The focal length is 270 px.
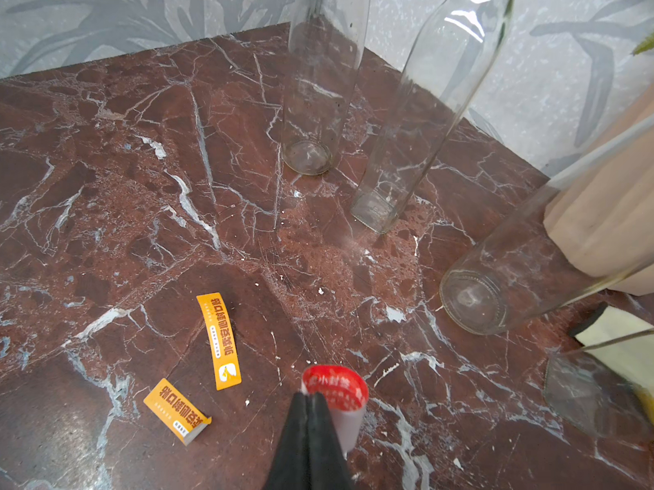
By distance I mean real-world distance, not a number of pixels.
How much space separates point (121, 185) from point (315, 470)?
34.9cm

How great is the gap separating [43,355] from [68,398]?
4.2 centimetres

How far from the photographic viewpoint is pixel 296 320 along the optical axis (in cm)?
26.1

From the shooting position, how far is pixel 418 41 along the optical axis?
0.206m

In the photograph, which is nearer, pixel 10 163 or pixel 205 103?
pixel 10 163

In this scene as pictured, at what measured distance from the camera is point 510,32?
44.2 centimetres

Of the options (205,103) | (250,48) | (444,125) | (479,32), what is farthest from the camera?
(250,48)

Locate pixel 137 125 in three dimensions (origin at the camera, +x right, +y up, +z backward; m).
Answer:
(-0.253, 0.149, -0.349)

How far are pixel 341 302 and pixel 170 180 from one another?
0.240 metres

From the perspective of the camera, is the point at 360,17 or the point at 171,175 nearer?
the point at 360,17

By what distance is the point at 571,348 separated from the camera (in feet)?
1.015

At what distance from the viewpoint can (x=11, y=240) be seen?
9.50 inches

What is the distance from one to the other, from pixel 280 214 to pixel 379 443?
0.748 ft

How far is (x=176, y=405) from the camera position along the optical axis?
0.677ft

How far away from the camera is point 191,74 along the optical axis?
427mm

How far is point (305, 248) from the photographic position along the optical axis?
0.998ft

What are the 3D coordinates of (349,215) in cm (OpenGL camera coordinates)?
(2.6, 3.4, -34.2)

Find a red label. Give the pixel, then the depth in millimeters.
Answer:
(342, 388), 105 millimeters
